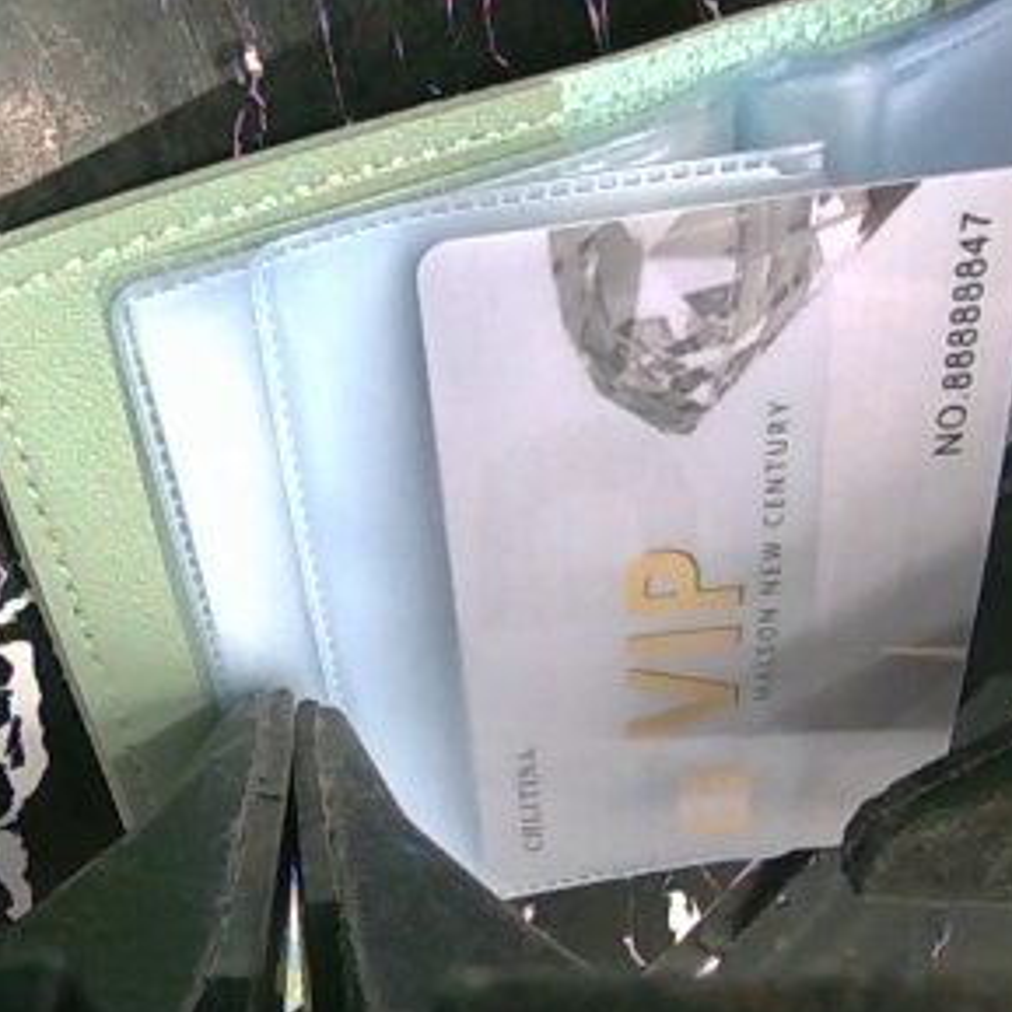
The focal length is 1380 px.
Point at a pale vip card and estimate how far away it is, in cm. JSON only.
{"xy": [726, 414], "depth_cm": 13.1}
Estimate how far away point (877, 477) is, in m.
0.135
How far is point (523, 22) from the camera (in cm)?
14.5
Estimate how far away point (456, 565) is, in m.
0.143
